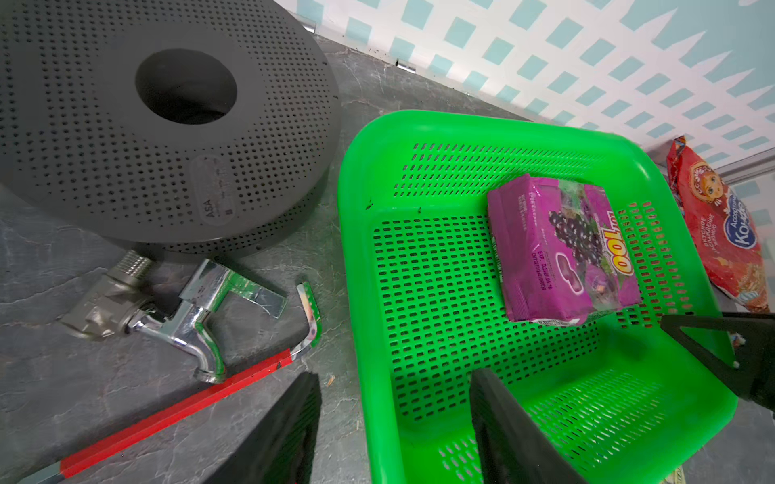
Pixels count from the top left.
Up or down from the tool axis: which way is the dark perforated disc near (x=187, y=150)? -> up
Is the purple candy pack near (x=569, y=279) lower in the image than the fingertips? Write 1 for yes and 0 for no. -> 0
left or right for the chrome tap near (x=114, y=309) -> left
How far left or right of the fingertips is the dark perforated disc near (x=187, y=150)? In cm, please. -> left: 13
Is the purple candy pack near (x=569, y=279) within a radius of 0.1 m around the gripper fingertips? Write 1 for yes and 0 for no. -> 0
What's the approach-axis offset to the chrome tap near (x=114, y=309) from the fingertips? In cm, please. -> 7
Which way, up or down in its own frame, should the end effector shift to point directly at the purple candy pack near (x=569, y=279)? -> down
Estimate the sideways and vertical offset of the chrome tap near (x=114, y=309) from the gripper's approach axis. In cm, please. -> left: 17, down: 3
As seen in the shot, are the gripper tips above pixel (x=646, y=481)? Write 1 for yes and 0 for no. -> 1
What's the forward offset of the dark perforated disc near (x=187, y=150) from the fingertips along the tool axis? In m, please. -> 0.11
